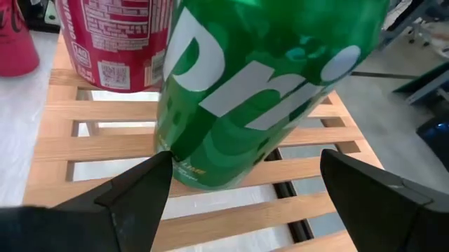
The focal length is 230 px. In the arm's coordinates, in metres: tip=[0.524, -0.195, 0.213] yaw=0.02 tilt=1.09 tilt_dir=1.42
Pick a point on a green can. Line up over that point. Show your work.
Green can: pixel (266, 83)
Spot straight below the gripper: (245, 164)
Error right in the picture: about -0.015 m, ignoring height (the point only appears right of the landing spot because of the viewpoint)
Error up in the picture: about -0.004 m
Picture right, in the arm's axes = (cos(yaw), sin(yaw)) = (cos(0.02), sin(0.02)) = (1.000, 0.020)
Picture up, in the arm's axes = (-sin(yaw), cos(yaw)) = (-0.020, 1.000)
Move = error right * picture right + error up * picture up = -0.015 * (1.000, 0.020) + (-0.004) * (-0.020, 1.000) = (-0.015, -0.004) m
Goal = tip + move = (0.524, -0.195) + (-0.015, -0.004) = (0.509, -0.199) m
Distance to move = sqrt((-0.015)^2 + (-0.004)^2) = 0.016 m
Already lined up (within 0.02 m)? 0.016 < 0.02, so yes
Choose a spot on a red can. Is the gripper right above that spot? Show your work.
Red can: pixel (115, 42)
Spot straight below the gripper: (245, 164)
Error right in the picture: about -0.074 m
Error up in the picture: about 0.051 m
Picture right, in the arm's axes = (cos(yaw), sin(yaw)) = (cos(0.02), sin(0.02)) = (1.000, 0.020)
Picture up, in the arm's axes = (-sin(yaw), cos(yaw)) = (-0.020, 1.000)
Move = error right * picture right + error up * picture up = -0.074 * (1.000, 0.020) + 0.051 * (-0.020, 1.000) = (-0.075, 0.050) m
Goal = tip + move = (0.524, -0.195) + (-0.075, 0.050) = (0.449, -0.145) m
Distance to move = sqrt((-0.075)^2 + 0.050^2) = 0.090 m
Lined up (within 0.02 m)? 0.090 >= 0.02, so no
